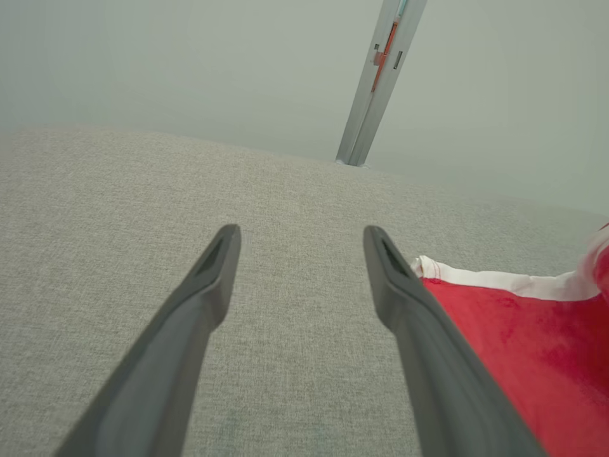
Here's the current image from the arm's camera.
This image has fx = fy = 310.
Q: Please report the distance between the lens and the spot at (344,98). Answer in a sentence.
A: The depth is 67.6cm.
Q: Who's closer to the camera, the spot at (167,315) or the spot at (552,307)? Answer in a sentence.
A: The spot at (167,315) is nearer the lens.
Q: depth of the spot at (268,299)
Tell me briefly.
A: Estimated at 22.5cm.
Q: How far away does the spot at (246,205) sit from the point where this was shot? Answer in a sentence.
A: The camera is 30.3cm from the spot at (246,205).
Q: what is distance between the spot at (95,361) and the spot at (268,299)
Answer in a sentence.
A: My estimate is 11.0cm.
